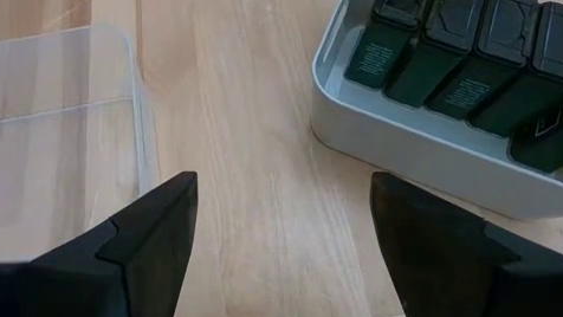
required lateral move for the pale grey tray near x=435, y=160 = Right
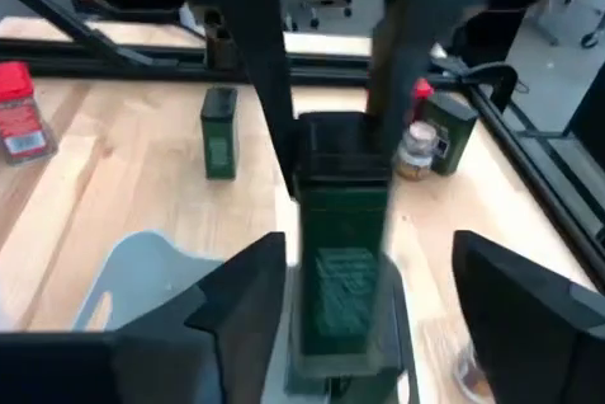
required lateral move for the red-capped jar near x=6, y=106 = Left
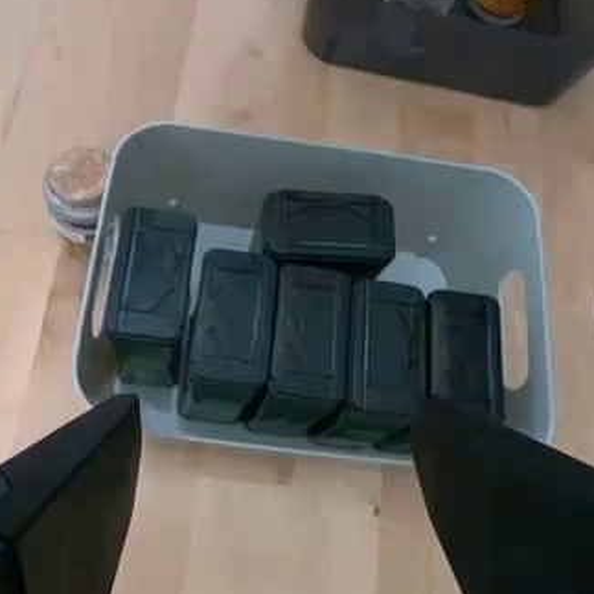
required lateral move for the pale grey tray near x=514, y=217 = Right
